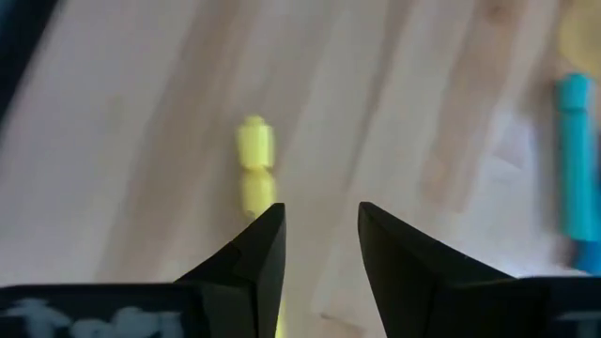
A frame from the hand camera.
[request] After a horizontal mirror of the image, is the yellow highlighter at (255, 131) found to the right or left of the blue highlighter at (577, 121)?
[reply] Right.
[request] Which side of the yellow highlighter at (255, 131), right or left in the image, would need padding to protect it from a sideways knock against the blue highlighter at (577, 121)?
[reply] Right.
